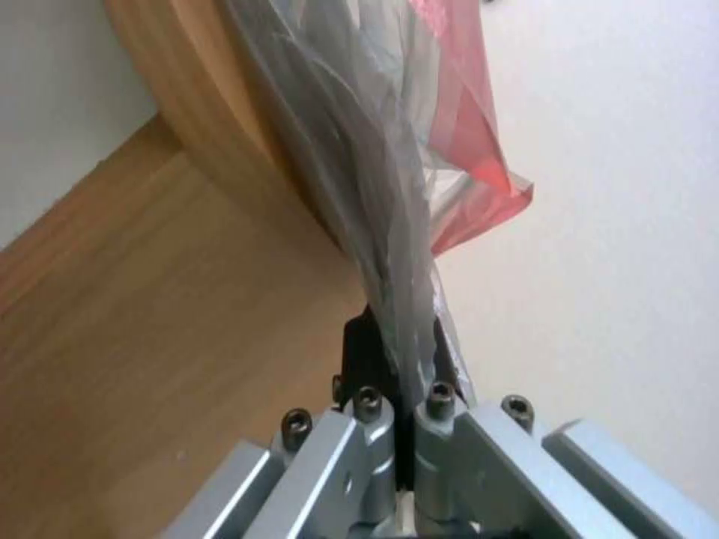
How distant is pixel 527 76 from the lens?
0.425 meters

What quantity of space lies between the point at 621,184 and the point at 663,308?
101mm

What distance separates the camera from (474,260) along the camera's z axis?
39.7 cm

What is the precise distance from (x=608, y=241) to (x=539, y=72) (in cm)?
16.8

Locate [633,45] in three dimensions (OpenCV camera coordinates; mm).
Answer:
(304, -189, 400)

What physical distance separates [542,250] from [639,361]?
11.6 centimetres

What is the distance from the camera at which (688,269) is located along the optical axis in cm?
34.3

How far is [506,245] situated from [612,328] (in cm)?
11.5

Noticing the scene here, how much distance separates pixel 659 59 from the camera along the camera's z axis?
38.9cm

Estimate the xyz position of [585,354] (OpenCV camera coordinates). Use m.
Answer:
(0.219, 0.061, 0.351)

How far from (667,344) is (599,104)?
20.1 cm

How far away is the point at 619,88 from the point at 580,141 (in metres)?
0.062

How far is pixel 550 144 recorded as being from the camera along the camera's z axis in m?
0.402

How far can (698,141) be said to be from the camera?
1.194 feet

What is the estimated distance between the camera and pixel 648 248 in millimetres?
356

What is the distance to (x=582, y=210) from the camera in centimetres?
37.9

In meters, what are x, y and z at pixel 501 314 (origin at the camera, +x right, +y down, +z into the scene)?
(0.147, 0.033, 0.378)

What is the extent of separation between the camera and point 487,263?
0.393m
